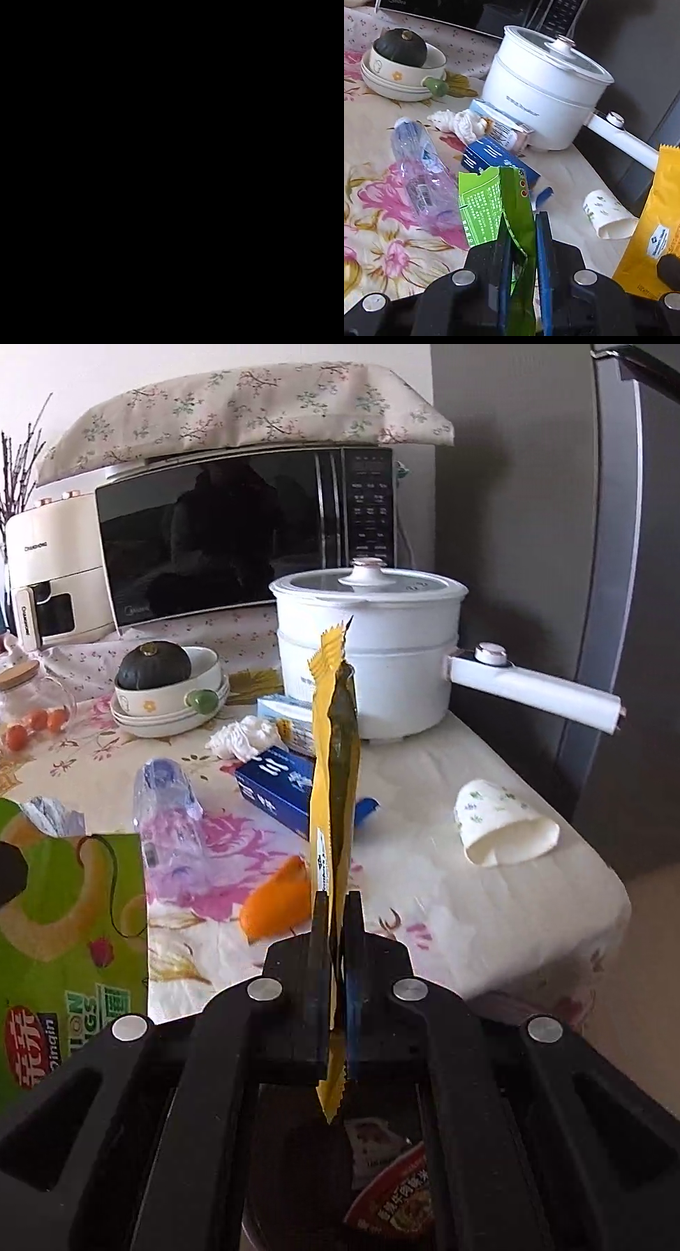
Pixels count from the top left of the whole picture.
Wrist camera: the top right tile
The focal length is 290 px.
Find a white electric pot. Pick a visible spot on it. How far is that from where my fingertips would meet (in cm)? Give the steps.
Where the fingertips would meet: pixel (523, 226), depth ≈ 13.1 cm
White electric pot: pixel (550, 94), depth ≈ 47.9 cm
Forward = object depth - fingertip depth = 47.9 - 13.1 = 34.8 cm
Right of the fingertips ≈ 4.3 cm
Down from the fingertips ≈ -12.9 cm
Total distance = √(forward² + right² + down²) = √(34.8² + 4.3² + (-12.9)²) = 37.4 cm
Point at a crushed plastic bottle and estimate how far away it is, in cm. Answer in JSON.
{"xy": [423, 170], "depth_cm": 31.5}
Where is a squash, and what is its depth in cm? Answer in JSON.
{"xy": [404, 62], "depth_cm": 45.9}
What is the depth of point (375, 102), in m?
0.458
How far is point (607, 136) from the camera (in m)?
0.546
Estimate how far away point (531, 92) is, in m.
0.482
